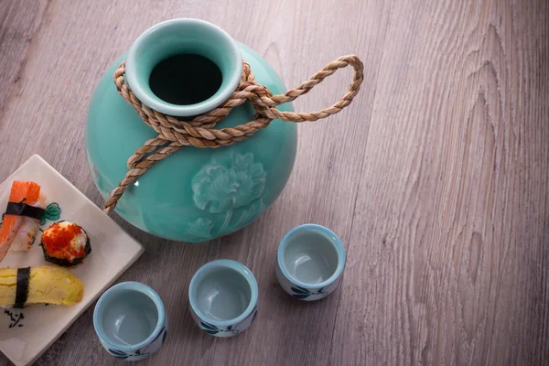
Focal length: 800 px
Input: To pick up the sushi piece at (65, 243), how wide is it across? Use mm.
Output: around 34 mm
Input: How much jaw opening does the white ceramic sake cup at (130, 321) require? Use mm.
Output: around 49 mm
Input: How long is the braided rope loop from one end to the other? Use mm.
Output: around 163 mm
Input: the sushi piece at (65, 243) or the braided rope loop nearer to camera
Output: the braided rope loop
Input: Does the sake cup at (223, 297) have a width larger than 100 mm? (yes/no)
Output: no
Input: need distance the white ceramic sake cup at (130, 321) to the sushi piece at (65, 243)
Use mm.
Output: around 69 mm
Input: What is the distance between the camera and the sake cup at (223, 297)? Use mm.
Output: around 556 mm
